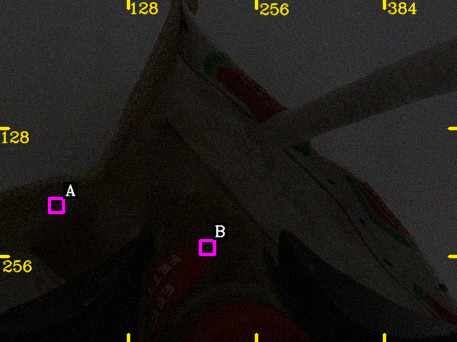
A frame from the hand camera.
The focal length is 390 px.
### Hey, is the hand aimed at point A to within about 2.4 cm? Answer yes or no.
No

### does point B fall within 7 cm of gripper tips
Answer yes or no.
Yes

